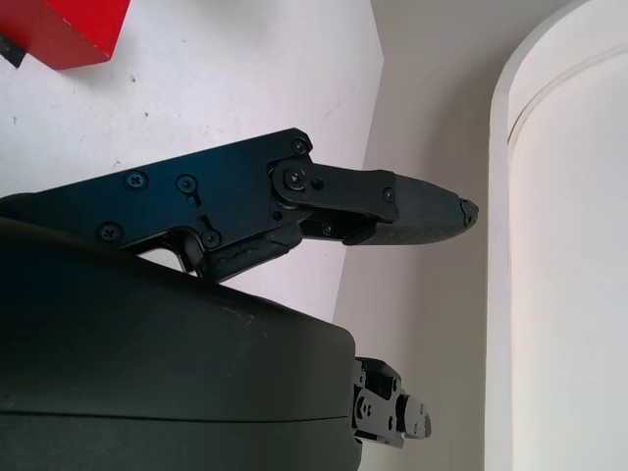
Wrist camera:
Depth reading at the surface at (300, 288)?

0.579 m

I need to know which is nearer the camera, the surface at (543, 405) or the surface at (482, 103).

the surface at (543, 405)

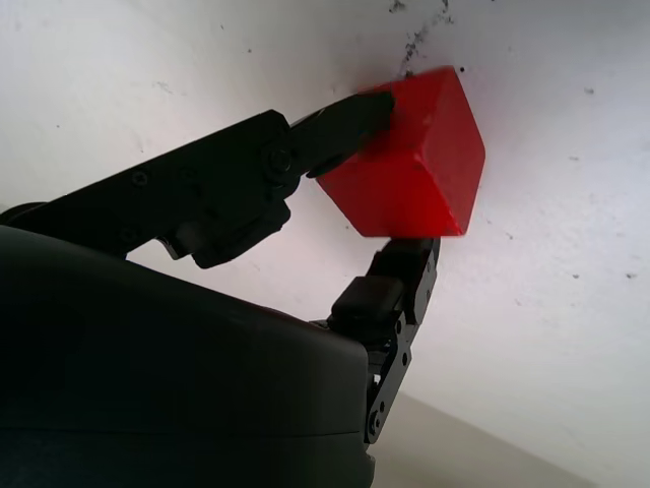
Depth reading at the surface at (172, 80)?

0.221 m

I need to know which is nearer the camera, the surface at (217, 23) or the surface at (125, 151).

the surface at (217, 23)

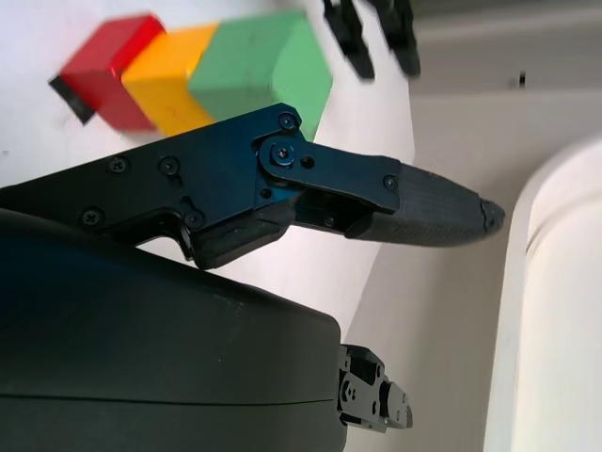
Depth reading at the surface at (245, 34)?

0.182 m

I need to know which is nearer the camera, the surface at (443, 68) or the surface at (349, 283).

the surface at (349, 283)

